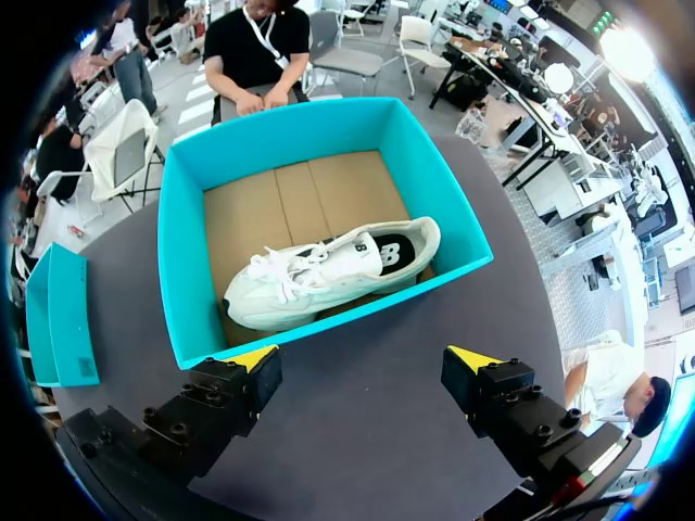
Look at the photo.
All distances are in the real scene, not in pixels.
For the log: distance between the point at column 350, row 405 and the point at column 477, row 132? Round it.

approx. 83 inches

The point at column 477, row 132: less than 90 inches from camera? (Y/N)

Y

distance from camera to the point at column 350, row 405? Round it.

approx. 12 inches

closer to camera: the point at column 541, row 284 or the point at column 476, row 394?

the point at column 476, row 394

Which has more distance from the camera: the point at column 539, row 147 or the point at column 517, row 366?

the point at column 539, row 147

